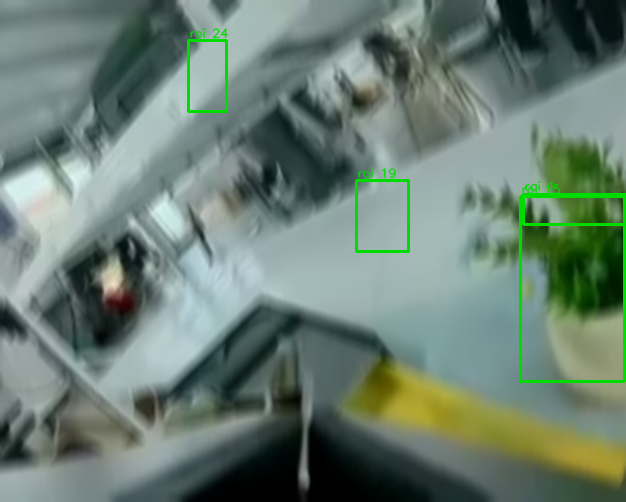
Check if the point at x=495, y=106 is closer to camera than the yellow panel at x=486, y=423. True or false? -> false
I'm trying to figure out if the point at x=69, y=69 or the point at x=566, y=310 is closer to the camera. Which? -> the point at x=566, y=310
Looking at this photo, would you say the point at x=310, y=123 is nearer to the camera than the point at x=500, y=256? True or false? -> false
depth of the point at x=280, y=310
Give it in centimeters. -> 44.7 centimetres
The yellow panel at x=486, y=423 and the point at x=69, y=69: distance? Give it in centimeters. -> 121.3 centimetres
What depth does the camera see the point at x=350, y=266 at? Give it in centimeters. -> 63.3 centimetres
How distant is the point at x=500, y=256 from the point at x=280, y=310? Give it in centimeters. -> 29.5 centimetres
